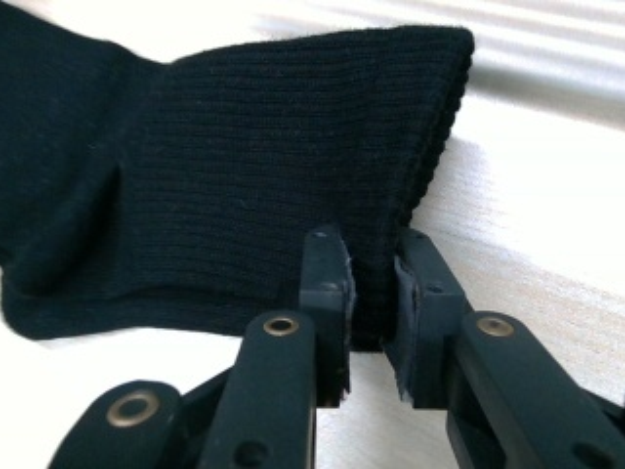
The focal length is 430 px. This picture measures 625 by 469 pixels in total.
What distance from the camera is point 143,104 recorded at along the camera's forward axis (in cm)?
14.7

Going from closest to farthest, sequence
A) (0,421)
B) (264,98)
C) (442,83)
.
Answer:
(442,83) → (264,98) → (0,421)

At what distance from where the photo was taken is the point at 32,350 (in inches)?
5.93

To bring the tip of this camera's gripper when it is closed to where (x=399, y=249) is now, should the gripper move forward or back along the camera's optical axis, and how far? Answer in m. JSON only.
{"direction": "back", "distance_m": 0.021}

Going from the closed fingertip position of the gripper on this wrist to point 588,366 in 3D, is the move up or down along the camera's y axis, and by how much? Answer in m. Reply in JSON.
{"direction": "down", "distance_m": 0.027}

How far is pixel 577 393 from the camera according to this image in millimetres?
54

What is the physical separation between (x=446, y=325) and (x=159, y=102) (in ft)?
0.37

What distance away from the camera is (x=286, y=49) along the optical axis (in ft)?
0.36

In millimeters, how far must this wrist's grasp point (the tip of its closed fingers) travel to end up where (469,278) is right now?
31

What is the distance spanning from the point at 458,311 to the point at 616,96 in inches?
3.43

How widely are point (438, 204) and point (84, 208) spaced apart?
11.1cm

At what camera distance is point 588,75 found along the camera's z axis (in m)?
0.12

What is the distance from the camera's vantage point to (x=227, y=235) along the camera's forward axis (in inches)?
4.39

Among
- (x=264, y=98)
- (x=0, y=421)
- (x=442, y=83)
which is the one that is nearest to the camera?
(x=442, y=83)

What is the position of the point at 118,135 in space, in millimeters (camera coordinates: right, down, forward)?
(-68, -35, 152)

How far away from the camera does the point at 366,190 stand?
9.5cm

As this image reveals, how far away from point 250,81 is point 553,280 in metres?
0.10

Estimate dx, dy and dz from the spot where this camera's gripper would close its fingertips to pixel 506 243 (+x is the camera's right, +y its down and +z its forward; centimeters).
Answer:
(4.0, -0.4, 0.2)

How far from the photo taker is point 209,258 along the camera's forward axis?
0.11 metres

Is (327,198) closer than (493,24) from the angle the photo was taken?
Yes

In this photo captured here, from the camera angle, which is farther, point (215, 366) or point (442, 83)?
point (215, 366)

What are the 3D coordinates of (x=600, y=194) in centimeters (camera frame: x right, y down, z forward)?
(7.6, -1.1, 10.9)

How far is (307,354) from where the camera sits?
64 mm

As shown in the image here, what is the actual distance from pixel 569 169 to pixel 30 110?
0.19 meters

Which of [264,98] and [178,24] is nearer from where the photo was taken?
[264,98]

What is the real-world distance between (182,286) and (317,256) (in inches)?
1.99

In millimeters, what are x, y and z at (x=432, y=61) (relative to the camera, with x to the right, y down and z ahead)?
(26, -38, 91)
